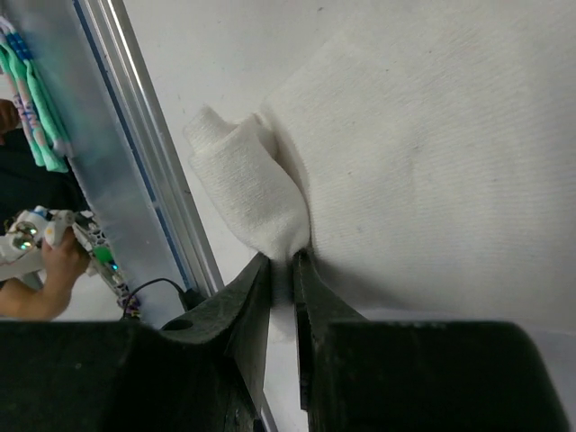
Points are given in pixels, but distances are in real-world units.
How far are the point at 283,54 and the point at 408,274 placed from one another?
0.086 meters

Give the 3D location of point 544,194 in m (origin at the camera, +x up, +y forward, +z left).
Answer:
(0.004, 0.077, -0.055)

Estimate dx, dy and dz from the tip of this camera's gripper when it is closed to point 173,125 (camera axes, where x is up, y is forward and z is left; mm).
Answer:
(74, 71, 71)

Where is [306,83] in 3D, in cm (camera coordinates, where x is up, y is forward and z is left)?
(4.4, 11.8, -0.4)

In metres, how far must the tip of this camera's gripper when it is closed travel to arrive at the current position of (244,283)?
0.046

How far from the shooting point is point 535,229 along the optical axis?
81 mm

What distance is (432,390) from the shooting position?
30 mm

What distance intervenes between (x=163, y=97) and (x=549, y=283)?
0.701 ft

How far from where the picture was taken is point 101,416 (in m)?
0.029

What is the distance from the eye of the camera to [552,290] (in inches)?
3.27

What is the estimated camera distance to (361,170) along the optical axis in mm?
113

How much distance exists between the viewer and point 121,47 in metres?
0.232

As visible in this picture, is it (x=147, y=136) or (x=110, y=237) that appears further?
(x=110, y=237)

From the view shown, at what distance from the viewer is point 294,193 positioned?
13.2cm

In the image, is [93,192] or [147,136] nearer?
[147,136]

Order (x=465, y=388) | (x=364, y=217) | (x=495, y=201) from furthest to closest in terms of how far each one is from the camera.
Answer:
(x=364, y=217) > (x=495, y=201) > (x=465, y=388)

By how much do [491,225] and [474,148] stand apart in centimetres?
2.0

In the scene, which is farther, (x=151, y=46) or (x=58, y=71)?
(x=58, y=71)

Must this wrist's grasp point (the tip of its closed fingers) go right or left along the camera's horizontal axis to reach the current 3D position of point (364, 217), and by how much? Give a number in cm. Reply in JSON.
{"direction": "right", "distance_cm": 2.9}

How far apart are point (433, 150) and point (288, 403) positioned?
23.1cm

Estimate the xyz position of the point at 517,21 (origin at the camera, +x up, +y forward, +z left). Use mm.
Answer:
(38, 69, -44)

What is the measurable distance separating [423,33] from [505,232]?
0.171 ft

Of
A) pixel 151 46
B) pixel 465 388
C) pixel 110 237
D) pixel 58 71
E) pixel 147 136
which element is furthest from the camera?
pixel 110 237

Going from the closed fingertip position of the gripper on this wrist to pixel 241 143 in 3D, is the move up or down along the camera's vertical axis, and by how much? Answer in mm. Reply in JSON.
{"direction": "up", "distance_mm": 43}

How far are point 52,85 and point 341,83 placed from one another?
51.6cm

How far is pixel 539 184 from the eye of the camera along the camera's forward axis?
0.077m

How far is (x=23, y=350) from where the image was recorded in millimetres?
33
